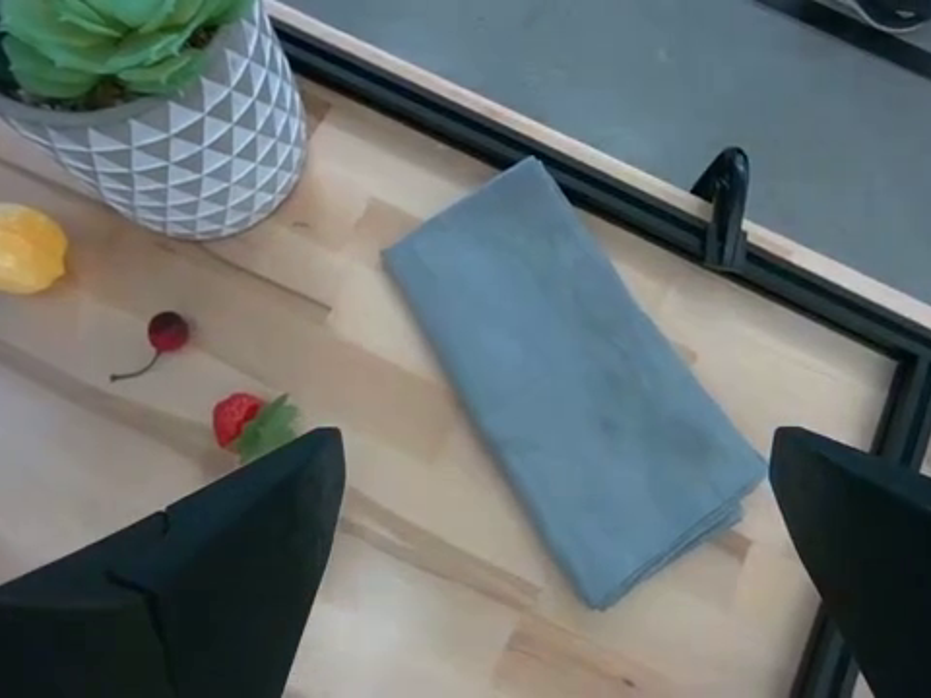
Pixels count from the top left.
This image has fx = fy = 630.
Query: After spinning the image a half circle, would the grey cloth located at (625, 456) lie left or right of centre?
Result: left
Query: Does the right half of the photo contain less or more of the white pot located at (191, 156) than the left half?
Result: less
